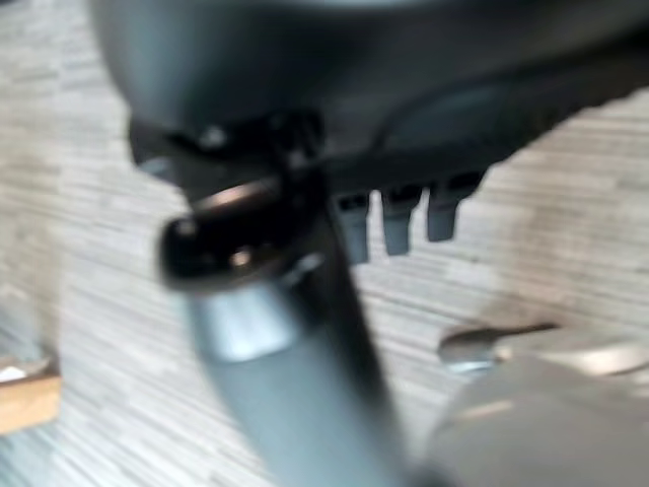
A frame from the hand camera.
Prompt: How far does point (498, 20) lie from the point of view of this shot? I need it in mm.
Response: Around 43 millimetres.

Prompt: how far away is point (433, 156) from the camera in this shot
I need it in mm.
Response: Roughly 73 millimetres.

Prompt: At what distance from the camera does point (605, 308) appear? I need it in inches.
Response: About 19.9 inches from the camera.

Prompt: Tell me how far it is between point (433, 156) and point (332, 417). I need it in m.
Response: Approximately 0.071 metres.

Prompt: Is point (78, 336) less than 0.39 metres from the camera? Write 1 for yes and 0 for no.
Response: 0

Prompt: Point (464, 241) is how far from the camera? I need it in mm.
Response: It's roughly 577 millimetres from the lens.

